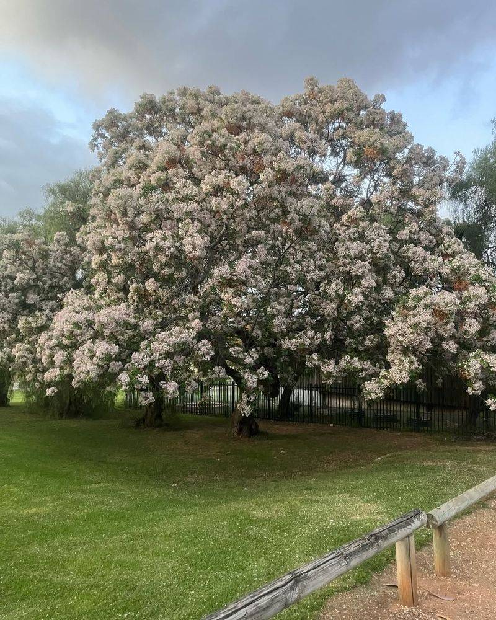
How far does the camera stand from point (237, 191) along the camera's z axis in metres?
11.5

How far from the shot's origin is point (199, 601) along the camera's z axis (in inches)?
181

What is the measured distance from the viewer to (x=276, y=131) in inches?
591

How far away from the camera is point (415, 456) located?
12.9 meters

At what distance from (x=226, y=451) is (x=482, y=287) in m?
9.29

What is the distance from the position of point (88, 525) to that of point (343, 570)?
5748 mm

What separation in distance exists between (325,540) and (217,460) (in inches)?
346

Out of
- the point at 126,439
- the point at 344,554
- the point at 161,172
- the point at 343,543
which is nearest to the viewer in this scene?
the point at 344,554

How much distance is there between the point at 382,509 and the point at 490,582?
7.65ft

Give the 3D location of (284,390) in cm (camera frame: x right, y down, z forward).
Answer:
(182, 399, 2281)

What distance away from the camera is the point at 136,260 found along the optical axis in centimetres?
1196

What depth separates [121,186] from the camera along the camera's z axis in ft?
48.2

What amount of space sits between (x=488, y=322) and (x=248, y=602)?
1161 centimetres

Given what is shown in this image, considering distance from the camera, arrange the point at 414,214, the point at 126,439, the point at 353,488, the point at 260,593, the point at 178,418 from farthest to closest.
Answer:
1. the point at 178,418
2. the point at 126,439
3. the point at 414,214
4. the point at 353,488
5. the point at 260,593

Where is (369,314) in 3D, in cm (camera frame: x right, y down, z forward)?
(342, 11, 1305)

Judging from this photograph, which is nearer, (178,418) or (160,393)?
(160,393)

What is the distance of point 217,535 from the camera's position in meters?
6.52

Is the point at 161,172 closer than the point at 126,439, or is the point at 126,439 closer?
the point at 161,172

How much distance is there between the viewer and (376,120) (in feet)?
54.4

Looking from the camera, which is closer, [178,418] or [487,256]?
[487,256]

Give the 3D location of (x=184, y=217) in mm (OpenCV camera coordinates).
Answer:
(-1610, -2332, 11727)

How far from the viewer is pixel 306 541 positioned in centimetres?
597

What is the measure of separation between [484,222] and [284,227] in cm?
1111
